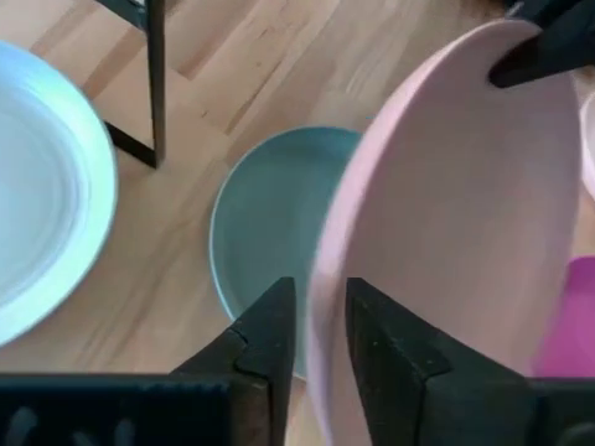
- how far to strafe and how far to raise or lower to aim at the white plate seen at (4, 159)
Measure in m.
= 0.185 to the left; 0.011 up
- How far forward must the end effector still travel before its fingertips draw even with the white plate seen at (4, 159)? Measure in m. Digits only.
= 0.147
